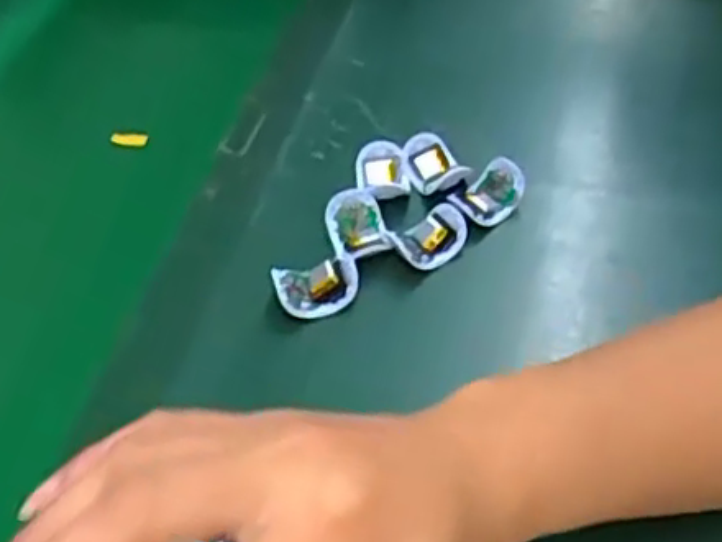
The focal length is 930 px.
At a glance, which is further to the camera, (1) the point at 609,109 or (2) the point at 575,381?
(1) the point at 609,109

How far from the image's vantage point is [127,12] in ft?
2.674

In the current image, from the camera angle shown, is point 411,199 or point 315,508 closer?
point 315,508

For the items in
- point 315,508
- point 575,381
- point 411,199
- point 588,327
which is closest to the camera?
point 315,508

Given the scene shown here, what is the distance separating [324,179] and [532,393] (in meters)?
0.240

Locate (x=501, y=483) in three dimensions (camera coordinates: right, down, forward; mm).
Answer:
(50, 74, 328)

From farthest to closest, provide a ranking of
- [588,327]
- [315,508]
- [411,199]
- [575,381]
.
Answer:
[411,199] > [588,327] > [575,381] > [315,508]

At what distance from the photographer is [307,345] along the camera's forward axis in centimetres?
49.0

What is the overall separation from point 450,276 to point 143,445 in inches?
9.56

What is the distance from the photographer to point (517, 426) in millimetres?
349

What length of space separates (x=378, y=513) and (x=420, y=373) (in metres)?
0.202

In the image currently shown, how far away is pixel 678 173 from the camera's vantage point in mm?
541

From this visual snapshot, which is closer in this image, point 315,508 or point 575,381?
point 315,508

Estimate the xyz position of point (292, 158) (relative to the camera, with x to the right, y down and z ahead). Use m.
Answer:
(-0.040, -0.069, 0.576)

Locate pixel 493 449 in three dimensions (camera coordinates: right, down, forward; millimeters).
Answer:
(48, 64, 338)

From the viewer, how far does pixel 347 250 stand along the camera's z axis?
0.514m

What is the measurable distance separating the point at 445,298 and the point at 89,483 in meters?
0.248

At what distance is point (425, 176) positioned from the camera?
55.3cm

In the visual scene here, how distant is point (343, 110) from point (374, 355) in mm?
189

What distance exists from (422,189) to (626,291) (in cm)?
13.6

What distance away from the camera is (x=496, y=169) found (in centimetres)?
53.8

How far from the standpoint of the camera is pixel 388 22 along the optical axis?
711mm

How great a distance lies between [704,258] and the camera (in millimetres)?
498
